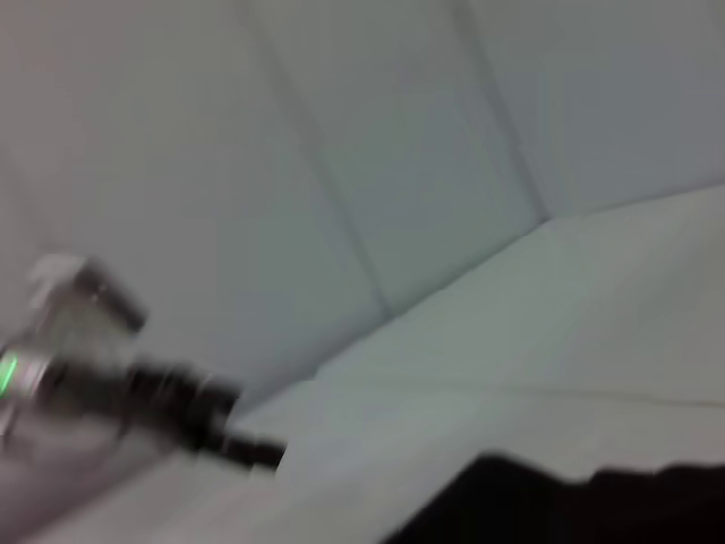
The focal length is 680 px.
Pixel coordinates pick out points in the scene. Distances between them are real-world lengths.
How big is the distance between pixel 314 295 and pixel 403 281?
0.548ft

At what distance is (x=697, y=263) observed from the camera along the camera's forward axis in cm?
77.6

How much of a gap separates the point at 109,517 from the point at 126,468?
141 mm

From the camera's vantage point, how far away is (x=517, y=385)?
657mm

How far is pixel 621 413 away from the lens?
20.97 inches

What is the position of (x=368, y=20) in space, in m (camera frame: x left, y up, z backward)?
(0.001, 0.406, -1.110)

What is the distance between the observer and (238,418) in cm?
96.3

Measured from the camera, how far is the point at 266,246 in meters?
0.997

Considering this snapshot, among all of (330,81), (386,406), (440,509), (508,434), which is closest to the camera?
(440,509)

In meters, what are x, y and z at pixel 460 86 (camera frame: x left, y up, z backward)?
(-0.159, 0.327, -1.204)

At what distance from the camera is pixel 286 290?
1.010 metres

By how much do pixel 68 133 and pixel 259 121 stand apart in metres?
0.260

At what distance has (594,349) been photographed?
2.190ft

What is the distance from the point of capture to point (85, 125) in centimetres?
87.2

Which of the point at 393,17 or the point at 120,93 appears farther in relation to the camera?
the point at 393,17

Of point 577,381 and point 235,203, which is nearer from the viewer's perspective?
point 577,381

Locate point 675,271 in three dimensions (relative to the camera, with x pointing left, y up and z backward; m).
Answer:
(-0.344, 0.003, -0.779)

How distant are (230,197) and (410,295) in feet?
1.117

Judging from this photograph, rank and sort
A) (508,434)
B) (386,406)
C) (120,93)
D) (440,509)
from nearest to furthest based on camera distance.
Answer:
(440,509) < (508,434) < (386,406) < (120,93)

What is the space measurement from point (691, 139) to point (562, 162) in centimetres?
22.2

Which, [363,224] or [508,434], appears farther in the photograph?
[363,224]

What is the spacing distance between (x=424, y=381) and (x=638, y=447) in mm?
315

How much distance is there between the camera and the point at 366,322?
1083 millimetres
